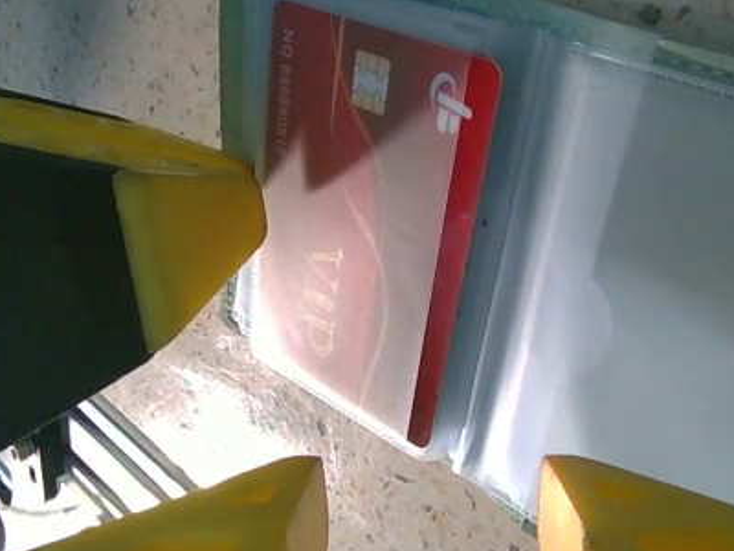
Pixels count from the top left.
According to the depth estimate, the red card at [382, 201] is 14 cm from the camera.
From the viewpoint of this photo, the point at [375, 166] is 14 cm away.
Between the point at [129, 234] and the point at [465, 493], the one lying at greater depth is the point at [465, 493].
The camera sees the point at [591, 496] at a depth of 8 cm.
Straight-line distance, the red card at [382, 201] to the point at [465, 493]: 8 cm.
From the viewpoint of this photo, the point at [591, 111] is 11 cm away.
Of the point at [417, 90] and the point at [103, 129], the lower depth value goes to the point at [417, 90].
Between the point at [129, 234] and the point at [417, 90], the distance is 6 cm.
